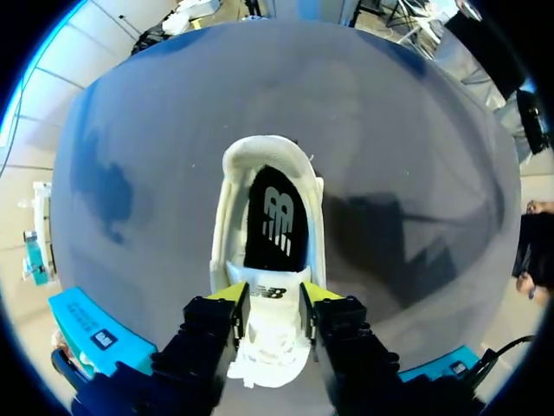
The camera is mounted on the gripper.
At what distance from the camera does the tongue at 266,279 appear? 111 mm
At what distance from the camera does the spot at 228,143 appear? 204 mm
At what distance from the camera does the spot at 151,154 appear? 214 mm
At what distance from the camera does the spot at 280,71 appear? 195 mm
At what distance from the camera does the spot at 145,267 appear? 221 mm
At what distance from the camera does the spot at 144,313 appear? 228 mm
